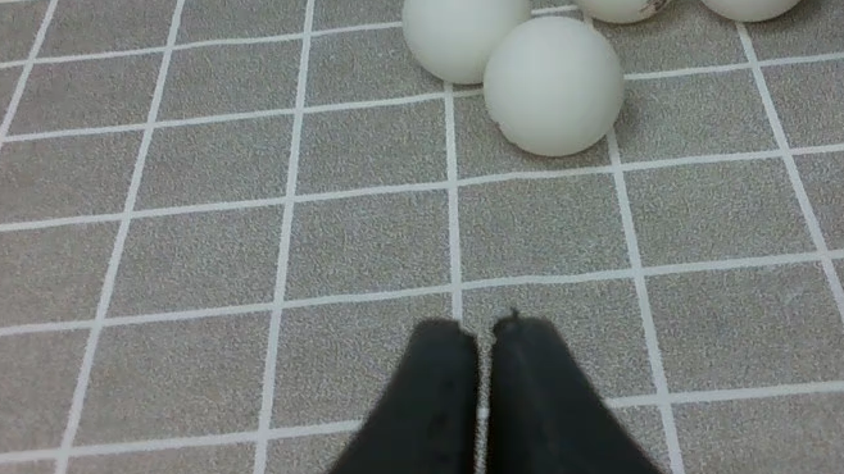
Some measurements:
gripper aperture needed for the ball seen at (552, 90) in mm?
Around 39 millimetres, I'd say.

